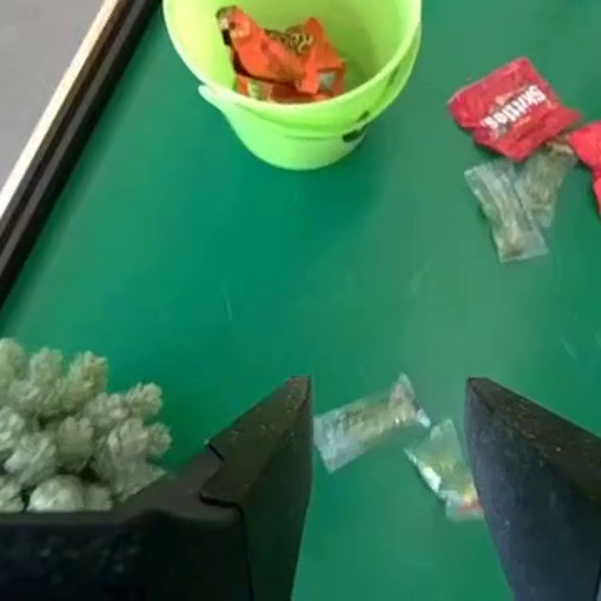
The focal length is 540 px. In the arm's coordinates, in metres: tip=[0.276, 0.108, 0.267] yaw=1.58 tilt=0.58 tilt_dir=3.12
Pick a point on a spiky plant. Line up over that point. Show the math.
Spiky plant: at (22, 424)
Spot straight below the gripper: (351, 425)
Offset right in the picture ≈ -0.153 m
Offset up in the picture ≈ -0.002 m
Picture right, in the arm's axes = (cos(yaw), sin(yaw)) = (cos(1.58), sin(1.58)) = (-0.009, 1.000)
Picture up, in the arm's axes = (-sin(yaw), cos(yaw)) = (-1.000, -0.009)
Move = offset right × picture right + offset up × picture up = -0.153 × (-0.009, 1.000) + (-0.002) × (-1.000, -0.009) = (0.003, -0.153) m
Goal = tip + move = (0.276, 0.108) + (0.003, -0.153) = (0.279, -0.045) m
Distance to move = √(0.003² + (-0.153)²) = 0.153 m
Lined up before the move (within 0.02 m)? 0.153 ≥ 0.02, so no
